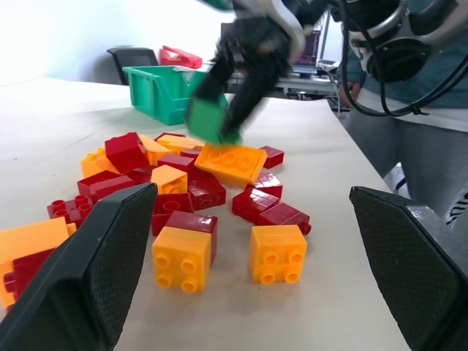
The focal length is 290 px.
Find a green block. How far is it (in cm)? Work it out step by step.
Pixel: (205, 118)
Edge pixels: (208, 141), (220, 105)
Apparent span = sqrt((220 - 208)^2 + (141 - 105)^2) = 38 px
True span ≈ 3.4 cm
Depth = focal length * true span / apparent span = 290 * 3.4 / 38 = 25.9 cm
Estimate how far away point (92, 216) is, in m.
0.07
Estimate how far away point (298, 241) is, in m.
0.18
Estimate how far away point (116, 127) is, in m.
0.48
